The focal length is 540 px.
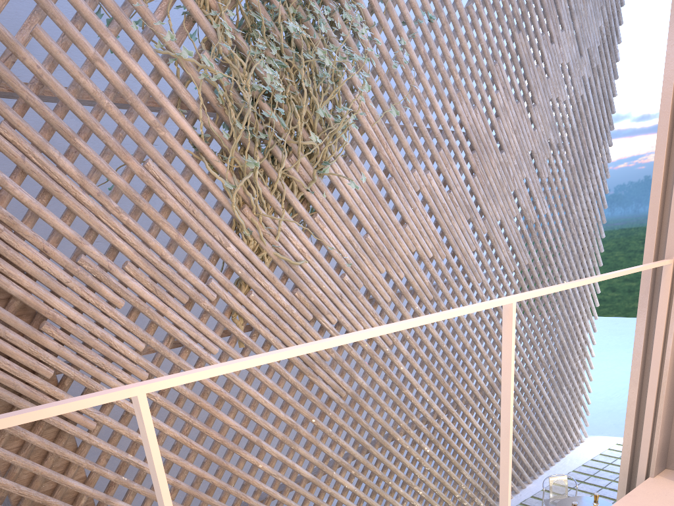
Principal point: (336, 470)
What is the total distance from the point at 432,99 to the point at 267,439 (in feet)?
6.18

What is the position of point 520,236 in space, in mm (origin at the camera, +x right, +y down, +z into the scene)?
(1203, -1535, 3555)

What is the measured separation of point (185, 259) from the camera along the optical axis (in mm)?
1977

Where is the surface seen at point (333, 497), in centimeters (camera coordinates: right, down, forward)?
(-2, 14, 282)

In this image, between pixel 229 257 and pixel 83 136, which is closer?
pixel 83 136

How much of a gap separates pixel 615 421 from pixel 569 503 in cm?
272

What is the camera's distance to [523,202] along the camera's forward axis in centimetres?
350

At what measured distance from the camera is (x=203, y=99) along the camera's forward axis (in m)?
1.90

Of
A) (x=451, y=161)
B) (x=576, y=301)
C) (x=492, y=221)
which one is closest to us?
(x=451, y=161)

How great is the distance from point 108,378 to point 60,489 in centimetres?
41

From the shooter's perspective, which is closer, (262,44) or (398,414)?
(262,44)

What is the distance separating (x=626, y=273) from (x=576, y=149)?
3.67 meters

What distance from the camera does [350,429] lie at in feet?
8.90

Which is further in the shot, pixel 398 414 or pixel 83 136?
pixel 398 414

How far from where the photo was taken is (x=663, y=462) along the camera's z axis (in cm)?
130

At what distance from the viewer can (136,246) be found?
177 cm

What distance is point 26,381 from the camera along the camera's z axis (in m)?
1.62

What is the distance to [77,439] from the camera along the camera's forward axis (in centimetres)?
320

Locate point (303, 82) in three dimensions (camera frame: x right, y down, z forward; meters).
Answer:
(-0.12, -1.45, 2.02)

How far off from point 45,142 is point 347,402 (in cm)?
313

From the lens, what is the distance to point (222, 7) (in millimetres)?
1825

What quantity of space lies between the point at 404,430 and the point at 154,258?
1.69 meters

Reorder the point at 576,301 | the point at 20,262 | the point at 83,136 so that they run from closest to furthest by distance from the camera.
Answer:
the point at 20,262 < the point at 83,136 < the point at 576,301
